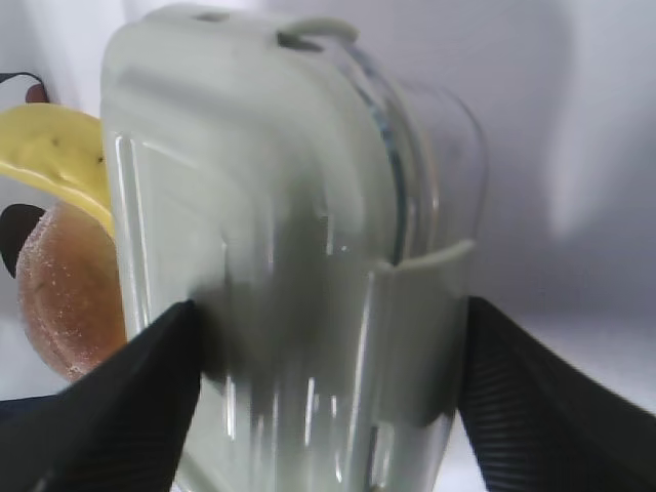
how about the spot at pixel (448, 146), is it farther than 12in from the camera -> No.
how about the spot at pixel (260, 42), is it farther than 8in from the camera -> No.
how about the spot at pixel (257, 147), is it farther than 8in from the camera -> No.
